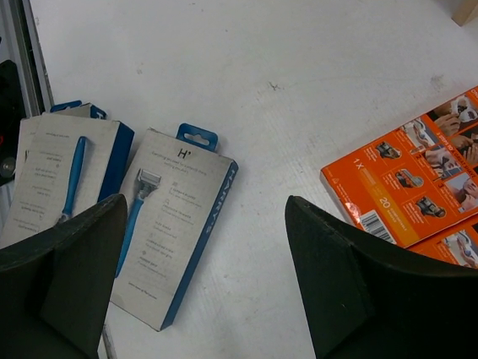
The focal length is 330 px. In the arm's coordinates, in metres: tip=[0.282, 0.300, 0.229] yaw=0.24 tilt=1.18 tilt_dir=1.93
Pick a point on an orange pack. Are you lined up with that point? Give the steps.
Orange pack: pixel (405, 187)
Spot straight below the gripper: (260, 232)
Offset right in the picture ≈ 0.141 m
Offset up in the picture ≈ 0.037 m
Picture right, in the arm's axes = (cos(yaw), sin(yaw)) = (cos(0.24), sin(0.24)) = (0.971, 0.238)
Picture up, in the arm's axes = (-sin(yaw), cos(yaw)) = (-0.238, 0.971)
Move = offset right × picture right + offset up × picture up = 0.141 × (0.971, 0.238) + 0.037 × (-0.238, 0.971) = (0.128, 0.069) m
New position = tip + move = (0.282, 0.300) + (0.128, 0.069) = (0.410, 0.369) m
Length of the move = √(0.128² + 0.069²) = 0.145 m
Lined up (within 0.02 m)? 0.145 ≥ 0.02, so no
